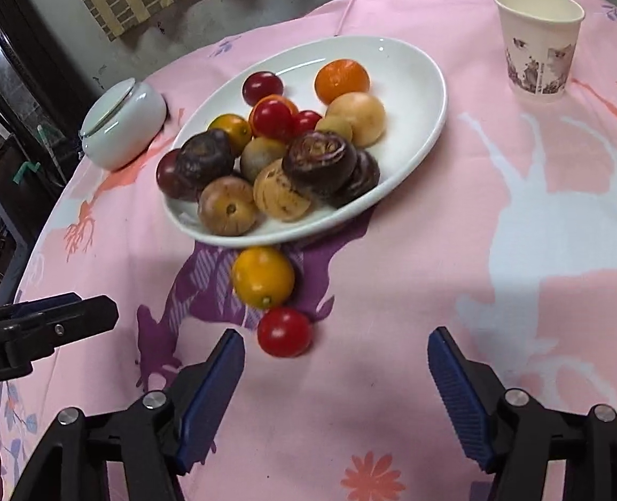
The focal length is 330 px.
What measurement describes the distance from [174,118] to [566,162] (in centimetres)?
44.3

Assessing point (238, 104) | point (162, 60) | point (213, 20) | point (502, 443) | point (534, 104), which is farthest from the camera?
point (162, 60)

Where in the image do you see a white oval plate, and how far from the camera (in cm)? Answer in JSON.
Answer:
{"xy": [409, 61], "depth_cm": 24.3}

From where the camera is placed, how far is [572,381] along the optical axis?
11.5 cm

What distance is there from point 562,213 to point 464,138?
9.1cm

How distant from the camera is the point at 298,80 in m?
0.31

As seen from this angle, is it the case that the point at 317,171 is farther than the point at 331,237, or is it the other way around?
the point at 331,237

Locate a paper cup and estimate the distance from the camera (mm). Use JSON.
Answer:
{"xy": [540, 49], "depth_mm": 155}

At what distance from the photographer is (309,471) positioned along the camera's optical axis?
0.491 ft

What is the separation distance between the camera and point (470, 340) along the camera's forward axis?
151mm

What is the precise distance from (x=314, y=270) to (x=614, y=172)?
0.22 metres

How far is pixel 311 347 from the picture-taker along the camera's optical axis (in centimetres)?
18.5

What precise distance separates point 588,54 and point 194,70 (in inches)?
21.08

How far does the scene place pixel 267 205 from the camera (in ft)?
0.67

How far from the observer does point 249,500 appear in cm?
15.0

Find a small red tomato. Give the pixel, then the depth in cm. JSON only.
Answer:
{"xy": [284, 333], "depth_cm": 17.2}

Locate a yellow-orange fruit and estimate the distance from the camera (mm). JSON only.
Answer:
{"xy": [263, 276], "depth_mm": 182}

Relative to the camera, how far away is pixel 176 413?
0.241 ft

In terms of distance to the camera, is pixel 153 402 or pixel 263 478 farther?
pixel 263 478

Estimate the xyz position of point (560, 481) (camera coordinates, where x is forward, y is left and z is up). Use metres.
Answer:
(0.094, -0.119, -0.115)

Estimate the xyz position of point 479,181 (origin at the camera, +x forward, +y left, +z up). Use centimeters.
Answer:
(18.9, -11.0, 4.5)

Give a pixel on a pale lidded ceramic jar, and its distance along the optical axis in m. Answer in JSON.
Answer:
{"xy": [123, 125], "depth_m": 0.355}
